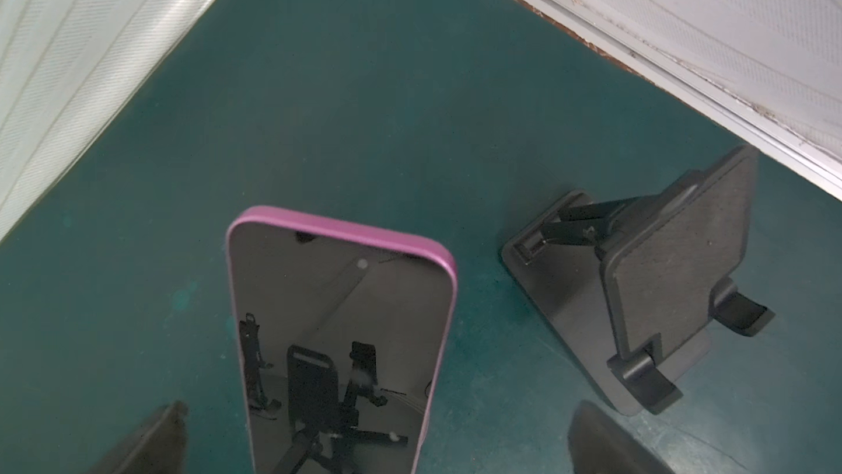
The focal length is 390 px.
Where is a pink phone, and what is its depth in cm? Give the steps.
Position in the image: (337, 349)
Opposite edges: (238, 352), (433, 393)
Apparent size = sqrt((433 - 238)^2 + (393 - 352)^2) = 199 px
Actual size ≈ 7.0 cm
Distance = focal length * actual size / apparent size = 390 * 7.0 / 199 = 13.7 cm
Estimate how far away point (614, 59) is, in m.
0.278
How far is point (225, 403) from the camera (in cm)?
25.6
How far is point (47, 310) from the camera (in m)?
0.281
